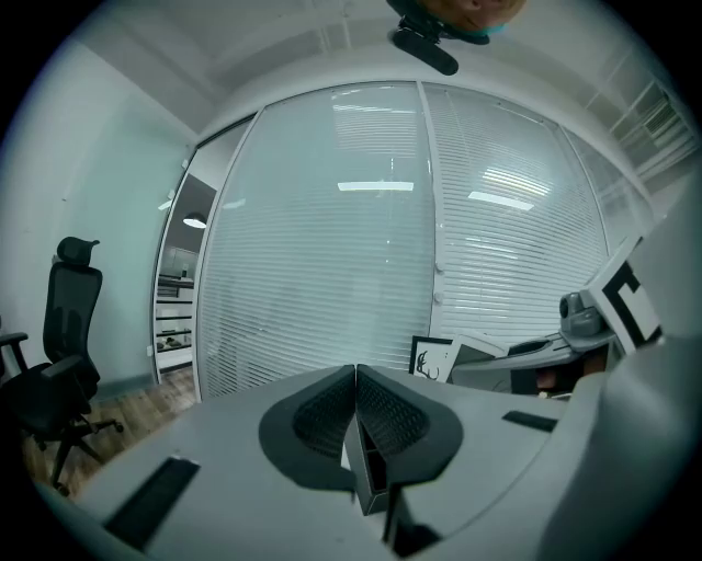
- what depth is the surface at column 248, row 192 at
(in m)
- I'd say 0.682 meters.
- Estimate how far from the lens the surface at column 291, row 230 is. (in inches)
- 24.0 inches, roughly.
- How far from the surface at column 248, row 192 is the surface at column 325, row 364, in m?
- Estimated: 0.856 meters.
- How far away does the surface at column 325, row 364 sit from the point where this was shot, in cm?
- Its depth is about 53.8 centimeters.
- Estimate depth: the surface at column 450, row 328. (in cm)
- Estimated at 47.2 centimeters.
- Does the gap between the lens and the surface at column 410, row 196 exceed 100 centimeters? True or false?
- false
